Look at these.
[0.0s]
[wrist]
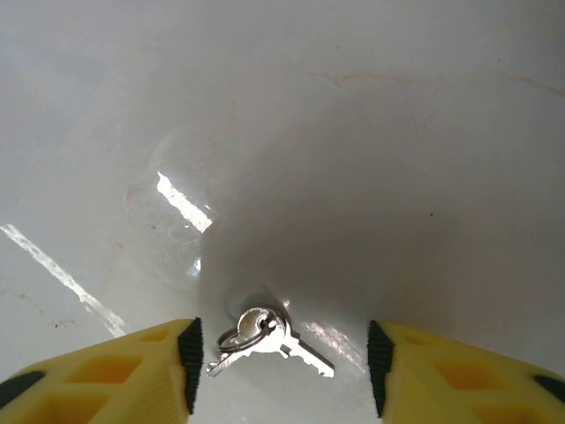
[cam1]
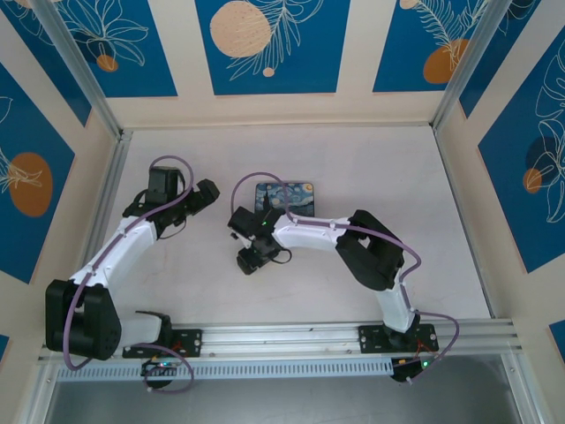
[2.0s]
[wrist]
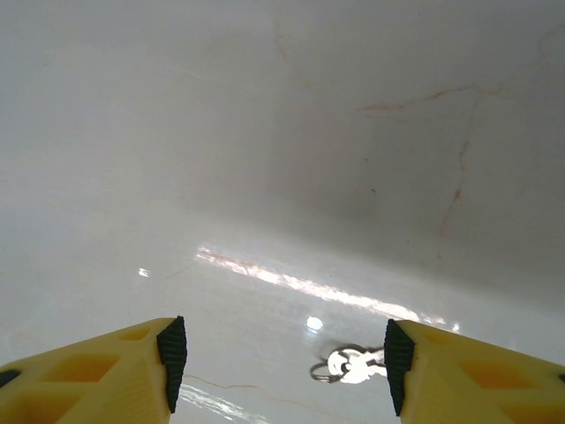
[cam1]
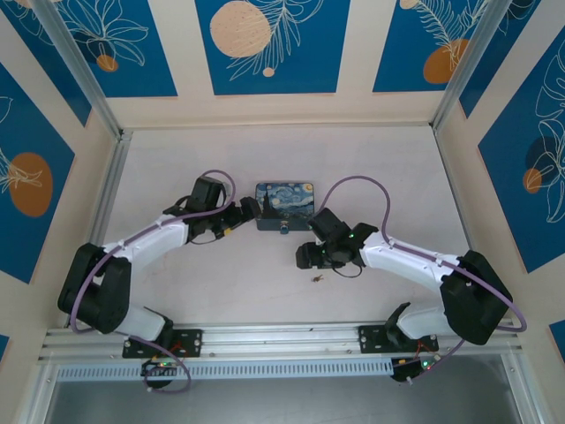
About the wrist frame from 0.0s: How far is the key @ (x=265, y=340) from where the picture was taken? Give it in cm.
10.3 cm.

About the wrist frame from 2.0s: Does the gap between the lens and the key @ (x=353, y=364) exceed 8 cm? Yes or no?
Yes.

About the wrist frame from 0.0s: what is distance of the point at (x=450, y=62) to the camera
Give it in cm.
7.7 cm.

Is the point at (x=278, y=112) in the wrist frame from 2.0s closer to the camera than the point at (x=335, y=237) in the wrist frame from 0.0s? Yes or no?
No.

